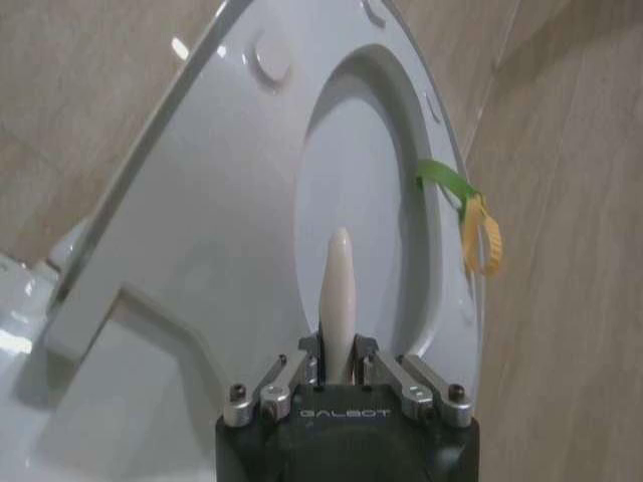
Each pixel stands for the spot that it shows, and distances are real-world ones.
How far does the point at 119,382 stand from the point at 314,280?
0.600 ft

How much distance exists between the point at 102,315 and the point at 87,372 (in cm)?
2.9

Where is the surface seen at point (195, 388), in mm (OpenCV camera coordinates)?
(-97, 81, 249)

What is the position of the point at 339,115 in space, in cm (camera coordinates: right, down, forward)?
(2.0, -12.0, 40.0)

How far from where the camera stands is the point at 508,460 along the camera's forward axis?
0.593 metres

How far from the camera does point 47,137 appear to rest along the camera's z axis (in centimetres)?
47.1

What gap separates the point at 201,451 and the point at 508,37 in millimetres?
1297

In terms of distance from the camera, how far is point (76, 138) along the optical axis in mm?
489

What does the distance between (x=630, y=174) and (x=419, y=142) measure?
52.6 centimetres

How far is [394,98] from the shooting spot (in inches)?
17.59

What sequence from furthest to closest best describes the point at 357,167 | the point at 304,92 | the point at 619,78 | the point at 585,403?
the point at 619,78 → the point at 585,403 → the point at 357,167 → the point at 304,92

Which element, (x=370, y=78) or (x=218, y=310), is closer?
(x=218, y=310)

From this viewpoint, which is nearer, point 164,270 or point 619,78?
point 164,270

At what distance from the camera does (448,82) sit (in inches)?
36.91

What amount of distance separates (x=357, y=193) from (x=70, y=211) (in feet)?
1.385

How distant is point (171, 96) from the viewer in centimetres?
21.4

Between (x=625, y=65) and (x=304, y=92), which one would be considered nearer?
(x=304, y=92)

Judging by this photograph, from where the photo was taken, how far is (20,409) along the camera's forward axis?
20.3cm

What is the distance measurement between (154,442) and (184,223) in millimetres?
124

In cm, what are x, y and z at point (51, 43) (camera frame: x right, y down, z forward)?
(-39.8, -22.5, 47.9)

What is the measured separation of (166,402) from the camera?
0.240 metres

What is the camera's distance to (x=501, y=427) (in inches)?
24.53

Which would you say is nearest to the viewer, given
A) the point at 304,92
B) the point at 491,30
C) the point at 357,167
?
the point at 304,92
